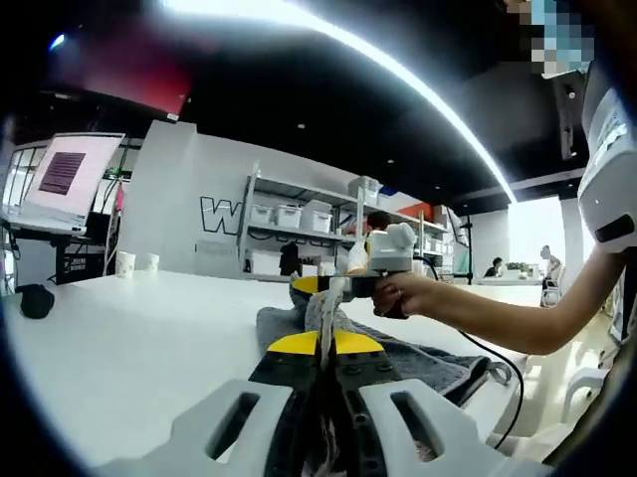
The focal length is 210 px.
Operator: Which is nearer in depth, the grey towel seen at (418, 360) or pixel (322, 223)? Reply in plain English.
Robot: Comparing the grey towel seen at (418, 360) and pixel (322, 223), the smaller distance from the camera belongs to the grey towel seen at (418, 360).
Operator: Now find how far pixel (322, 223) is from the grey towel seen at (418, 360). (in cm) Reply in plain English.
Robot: The actual distance between the grey towel seen at (418, 360) and pixel (322, 223) is close to 240.7 cm.
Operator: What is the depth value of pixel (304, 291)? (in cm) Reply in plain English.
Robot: The estimated depth of pixel (304, 291) from the camera is 30.1 cm.
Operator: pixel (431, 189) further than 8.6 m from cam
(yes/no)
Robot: no
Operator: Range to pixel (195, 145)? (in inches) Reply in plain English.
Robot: From the lens, pixel (195, 145) is about 96.0 in away.
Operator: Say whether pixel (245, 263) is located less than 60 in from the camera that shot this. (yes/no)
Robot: no
